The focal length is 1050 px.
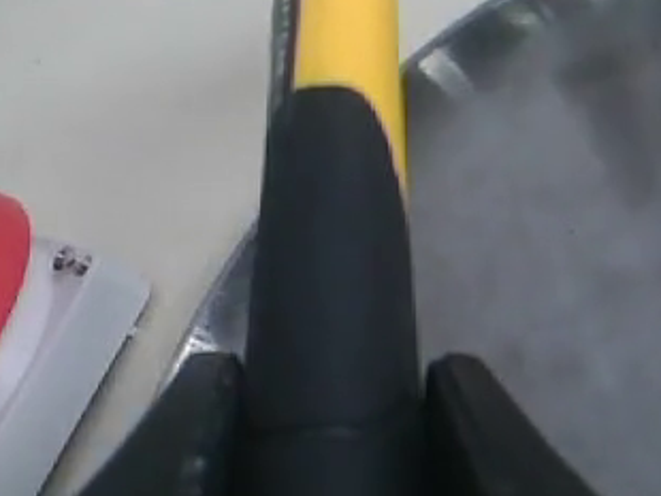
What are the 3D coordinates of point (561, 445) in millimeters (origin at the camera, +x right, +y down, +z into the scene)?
(43, 36, 200)

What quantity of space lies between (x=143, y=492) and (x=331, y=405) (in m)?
0.019

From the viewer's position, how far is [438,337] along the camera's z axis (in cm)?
22.9

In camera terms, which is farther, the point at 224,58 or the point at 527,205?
the point at 224,58

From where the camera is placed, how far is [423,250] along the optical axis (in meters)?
0.242

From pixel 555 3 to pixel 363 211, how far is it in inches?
5.69

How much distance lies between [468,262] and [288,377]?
0.138 m

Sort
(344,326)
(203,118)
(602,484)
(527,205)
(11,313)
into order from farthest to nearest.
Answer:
(203,118)
(11,313)
(527,205)
(602,484)
(344,326)

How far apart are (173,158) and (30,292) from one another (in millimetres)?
72

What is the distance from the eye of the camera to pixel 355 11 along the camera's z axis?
0.410ft

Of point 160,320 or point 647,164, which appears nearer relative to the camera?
point 647,164

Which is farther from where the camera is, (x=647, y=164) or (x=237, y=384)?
(x=647, y=164)

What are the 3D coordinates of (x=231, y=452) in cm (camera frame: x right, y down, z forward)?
(-1.0, 2.0, 10.5)

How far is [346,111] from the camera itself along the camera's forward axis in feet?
0.381

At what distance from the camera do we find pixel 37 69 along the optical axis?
1.460 feet

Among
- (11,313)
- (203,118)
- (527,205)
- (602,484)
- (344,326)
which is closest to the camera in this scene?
(344,326)

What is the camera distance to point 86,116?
1.291 feet

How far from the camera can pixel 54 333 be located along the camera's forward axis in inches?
11.36

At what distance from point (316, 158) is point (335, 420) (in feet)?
0.098

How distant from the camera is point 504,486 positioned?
0.089 metres

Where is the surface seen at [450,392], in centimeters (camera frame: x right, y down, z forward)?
(1.2, 1.4, 10.6)

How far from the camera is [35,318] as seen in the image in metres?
0.288
